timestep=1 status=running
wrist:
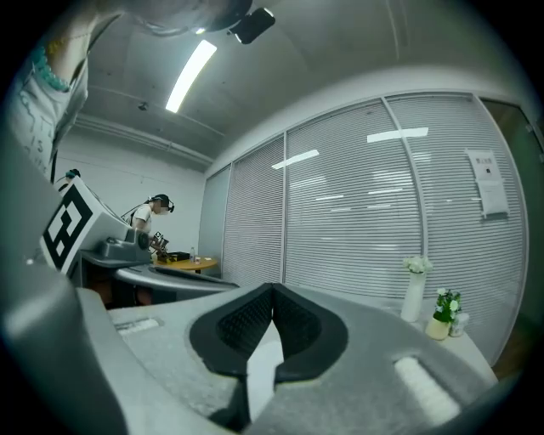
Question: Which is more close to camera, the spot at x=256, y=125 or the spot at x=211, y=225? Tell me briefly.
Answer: I'd say the spot at x=256, y=125.

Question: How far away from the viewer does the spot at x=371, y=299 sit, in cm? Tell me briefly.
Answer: Looks like 63 centimetres.

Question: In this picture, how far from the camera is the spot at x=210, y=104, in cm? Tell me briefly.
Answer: The spot at x=210, y=104 sits about 202 centimetres away.

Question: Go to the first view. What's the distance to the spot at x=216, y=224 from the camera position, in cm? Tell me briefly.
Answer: I'd estimate 213 centimetres.

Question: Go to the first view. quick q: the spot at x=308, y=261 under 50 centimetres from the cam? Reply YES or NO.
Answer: NO

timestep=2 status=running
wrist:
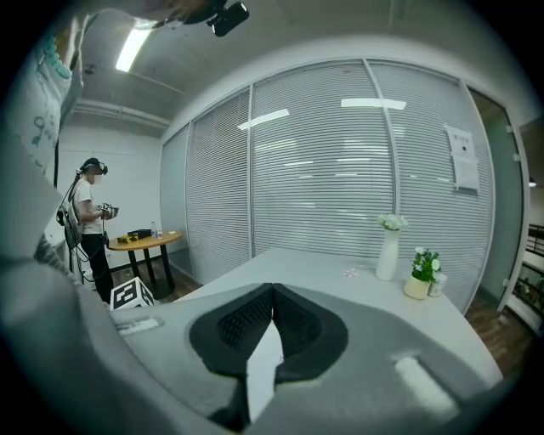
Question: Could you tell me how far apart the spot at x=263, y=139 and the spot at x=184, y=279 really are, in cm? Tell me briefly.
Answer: ~225 centimetres

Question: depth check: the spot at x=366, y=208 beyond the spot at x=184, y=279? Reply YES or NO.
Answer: NO

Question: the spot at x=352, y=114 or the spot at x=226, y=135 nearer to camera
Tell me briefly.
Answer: That's the spot at x=352, y=114.

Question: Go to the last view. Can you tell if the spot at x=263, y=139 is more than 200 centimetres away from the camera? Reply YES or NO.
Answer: NO

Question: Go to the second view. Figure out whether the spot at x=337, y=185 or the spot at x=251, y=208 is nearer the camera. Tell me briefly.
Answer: That would be the spot at x=337, y=185.

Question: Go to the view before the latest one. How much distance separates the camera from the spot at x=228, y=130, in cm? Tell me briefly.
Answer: It's about 252 centimetres away.

